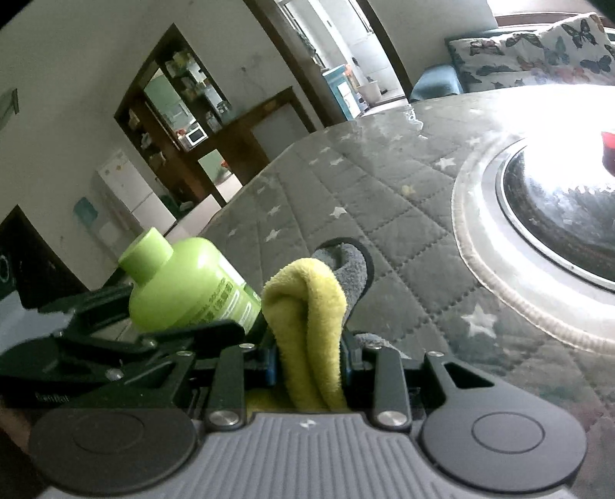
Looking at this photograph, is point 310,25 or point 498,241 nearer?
point 498,241

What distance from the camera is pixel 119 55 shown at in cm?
217.8

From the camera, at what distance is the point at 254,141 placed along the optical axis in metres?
1.659

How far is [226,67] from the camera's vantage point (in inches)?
79.26

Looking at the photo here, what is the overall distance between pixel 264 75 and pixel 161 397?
2516 millimetres

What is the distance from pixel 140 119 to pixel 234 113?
1906 mm

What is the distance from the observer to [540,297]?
11.8cm

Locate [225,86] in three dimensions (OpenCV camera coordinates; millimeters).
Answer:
(-747, -1657, 2180)

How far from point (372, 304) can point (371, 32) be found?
423.5cm

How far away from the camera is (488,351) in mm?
117

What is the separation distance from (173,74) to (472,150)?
323.1 centimetres

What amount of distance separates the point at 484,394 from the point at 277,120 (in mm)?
2569

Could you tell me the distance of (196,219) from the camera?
3226 mm

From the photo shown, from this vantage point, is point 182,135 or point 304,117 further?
point 182,135

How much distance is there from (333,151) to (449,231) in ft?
1.019

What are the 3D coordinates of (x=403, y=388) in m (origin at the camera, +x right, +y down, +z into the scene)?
(0.025, 0.032, 0.067)

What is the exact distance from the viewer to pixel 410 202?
0.779ft

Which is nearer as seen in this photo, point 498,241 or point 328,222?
point 498,241

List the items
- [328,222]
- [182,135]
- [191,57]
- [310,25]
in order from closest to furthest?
[328,222], [191,57], [310,25], [182,135]

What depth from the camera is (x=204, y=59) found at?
200.4cm

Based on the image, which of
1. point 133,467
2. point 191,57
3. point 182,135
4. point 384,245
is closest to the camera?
point 133,467

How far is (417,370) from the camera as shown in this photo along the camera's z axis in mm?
82

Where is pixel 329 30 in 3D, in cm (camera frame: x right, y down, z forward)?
(31.1, -320.9, 288.6)
